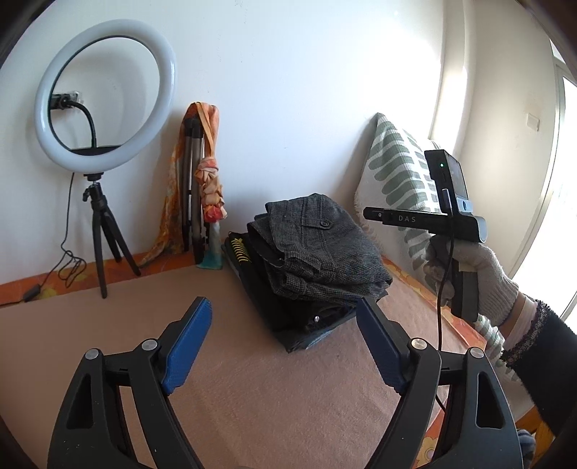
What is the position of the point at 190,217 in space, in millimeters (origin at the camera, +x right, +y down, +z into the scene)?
(-181, -43, 403)

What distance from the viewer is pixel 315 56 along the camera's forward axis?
1.341 feet

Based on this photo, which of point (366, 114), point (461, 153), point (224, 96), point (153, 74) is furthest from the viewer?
point (461, 153)

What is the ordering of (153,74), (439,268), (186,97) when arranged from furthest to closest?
1. (186,97)
2. (153,74)
3. (439,268)

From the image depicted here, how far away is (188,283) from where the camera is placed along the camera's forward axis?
0.40 meters

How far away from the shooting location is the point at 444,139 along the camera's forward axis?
851 mm

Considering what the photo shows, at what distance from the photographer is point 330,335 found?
0.36 m

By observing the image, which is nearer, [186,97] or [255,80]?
[186,97]

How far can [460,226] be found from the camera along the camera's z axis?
0.18 metres

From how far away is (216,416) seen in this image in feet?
0.68

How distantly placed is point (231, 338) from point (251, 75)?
0.51 m

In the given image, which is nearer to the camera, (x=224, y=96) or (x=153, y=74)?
(x=153, y=74)

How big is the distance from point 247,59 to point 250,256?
411 millimetres

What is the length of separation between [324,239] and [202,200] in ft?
0.76

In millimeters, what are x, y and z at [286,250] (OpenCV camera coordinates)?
(3, 17, 337)

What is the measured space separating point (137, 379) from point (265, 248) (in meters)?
0.34

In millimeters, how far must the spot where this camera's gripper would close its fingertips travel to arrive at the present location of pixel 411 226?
184

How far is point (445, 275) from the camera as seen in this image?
20.7cm

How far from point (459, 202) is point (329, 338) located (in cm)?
29.2

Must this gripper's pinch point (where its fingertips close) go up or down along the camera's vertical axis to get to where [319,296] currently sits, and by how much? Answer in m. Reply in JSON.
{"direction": "down", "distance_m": 0.042}

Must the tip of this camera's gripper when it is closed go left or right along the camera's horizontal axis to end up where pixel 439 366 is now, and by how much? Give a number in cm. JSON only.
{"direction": "right", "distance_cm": 5.3}

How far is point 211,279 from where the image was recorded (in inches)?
16.58

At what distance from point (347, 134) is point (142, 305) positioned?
26.83 inches

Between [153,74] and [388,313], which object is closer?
[153,74]

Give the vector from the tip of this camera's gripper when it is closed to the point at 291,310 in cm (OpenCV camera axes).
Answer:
(1.0, 6.5, 17.3)

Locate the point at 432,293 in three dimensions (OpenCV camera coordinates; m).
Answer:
(0.408, 0.149, 0.499)

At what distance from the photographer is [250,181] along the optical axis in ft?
1.71
